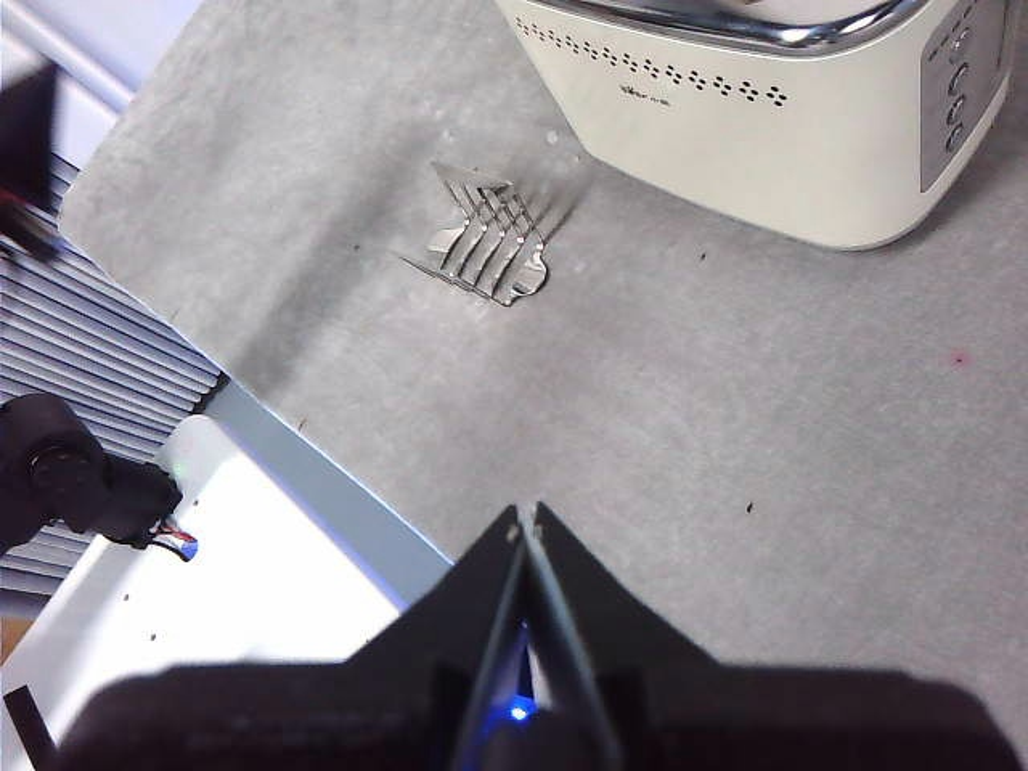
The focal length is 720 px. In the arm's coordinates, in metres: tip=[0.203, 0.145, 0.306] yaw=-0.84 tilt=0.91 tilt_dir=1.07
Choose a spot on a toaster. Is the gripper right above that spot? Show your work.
Toaster: at (819, 121)
Going straight down, the gripper lands at: (751, 687)
Error right in the picture ≈ 0.075 m
Error up in the picture ≈ 0.214 m
Picture right, in the arm's axes = (cos(yaw), sin(yaw)) = (cos(-0.84), sin(-0.84)) = (0.667, -0.745)
Picture up, in the arm's axes = (-sin(yaw), cos(yaw)) = (0.745, 0.667)
Move = error right * picture right + error up * picture up = 0.075 * (0.667, -0.745) + 0.214 * (0.745, 0.667) = (0.209, 0.087) m
New position = tip + move = (0.203, 0.145) + (0.209, 0.087) = (0.412, 0.232) m
Length of the move = sqrt(0.209^2 + 0.087^2) = 0.226 m
Lined up (within 0.02 m)? 0.226 >= 0.02, so no
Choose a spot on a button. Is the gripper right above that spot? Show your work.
Button: at (961, 71)
Going straight down, the gripper lands at: (751, 687)
Error right in the picture ≈ 0.137 m
Error up in the picture ≈ 0.235 m
Picture right, in the arm's axes = (cos(yaw), sin(yaw)) = (cos(-0.84), sin(-0.84)) = (0.667, -0.745)
Picture up, in the arm's axes = (-sin(yaw), cos(yaw)) = (0.745, 0.667)
Move = error right * picture right + error up * picture up = 0.137 * (0.667, -0.745) + 0.235 * (0.745, 0.667) = (0.266, 0.055) m
New position = tip + move = (0.203, 0.145) + (0.266, 0.055) = (0.469, 0.200) m
Length of the move = sqrt(0.266^2 + 0.055^2) = 0.272 m
Lined up (within 0.02 m)? 0.272 >= 0.02, so no
